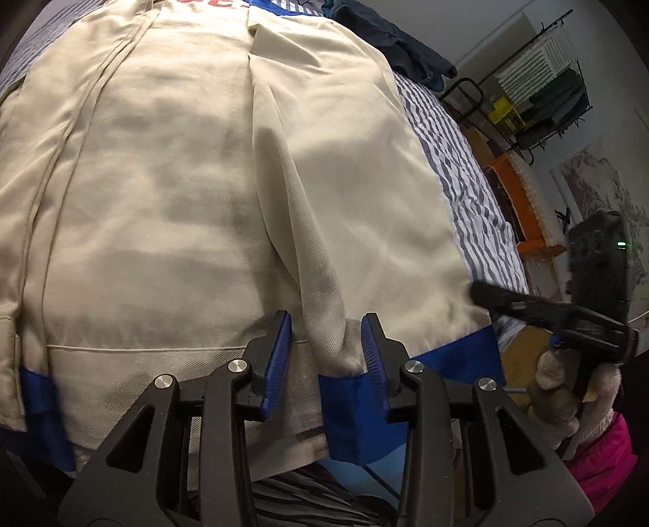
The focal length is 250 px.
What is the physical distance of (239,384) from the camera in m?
0.07

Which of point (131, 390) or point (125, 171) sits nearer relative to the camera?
point (131, 390)

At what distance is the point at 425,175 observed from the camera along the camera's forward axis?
0.23 metres

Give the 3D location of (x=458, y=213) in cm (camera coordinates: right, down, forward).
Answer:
(14.8, -4.9, 24.9)

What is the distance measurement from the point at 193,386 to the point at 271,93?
0.585ft

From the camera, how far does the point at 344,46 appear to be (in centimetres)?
23.0

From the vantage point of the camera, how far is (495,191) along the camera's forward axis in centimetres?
131.8

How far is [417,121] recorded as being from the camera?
299 millimetres

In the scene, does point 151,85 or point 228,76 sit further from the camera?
point 228,76

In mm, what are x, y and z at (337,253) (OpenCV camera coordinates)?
(7, -2, 145)

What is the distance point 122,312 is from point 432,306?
0.623ft

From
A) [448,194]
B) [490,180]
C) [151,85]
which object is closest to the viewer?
[151,85]

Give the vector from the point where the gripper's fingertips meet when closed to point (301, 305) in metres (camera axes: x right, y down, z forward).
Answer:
(-0.012, -0.010, -0.006)

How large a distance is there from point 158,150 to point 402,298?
7.10 inches

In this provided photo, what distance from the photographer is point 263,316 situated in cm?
11.3

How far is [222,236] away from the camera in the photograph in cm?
11.7

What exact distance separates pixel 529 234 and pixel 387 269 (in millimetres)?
1540

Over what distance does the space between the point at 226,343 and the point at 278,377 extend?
0.03 m

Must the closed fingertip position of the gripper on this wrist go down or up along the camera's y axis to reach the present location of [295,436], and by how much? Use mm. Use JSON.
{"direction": "down", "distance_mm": 51}

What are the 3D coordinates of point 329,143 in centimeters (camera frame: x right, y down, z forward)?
(0.2, -7.7, 15.7)

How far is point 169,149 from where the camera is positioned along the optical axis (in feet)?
0.38

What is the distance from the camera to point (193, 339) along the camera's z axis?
0.09m

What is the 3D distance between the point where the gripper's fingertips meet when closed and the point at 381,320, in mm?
37

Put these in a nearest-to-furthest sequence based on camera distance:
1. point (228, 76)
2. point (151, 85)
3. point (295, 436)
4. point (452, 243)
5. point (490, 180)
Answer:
1. point (295, 436)
2. point (151, 85)
3. point (228, 76)
4. point (452, 243)
5. point (490, 180)

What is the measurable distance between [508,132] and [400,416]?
250.8cm

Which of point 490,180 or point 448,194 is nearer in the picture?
point 448,194

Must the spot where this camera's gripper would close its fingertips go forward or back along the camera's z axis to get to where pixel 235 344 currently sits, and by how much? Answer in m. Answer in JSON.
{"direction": "back", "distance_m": 0.029}
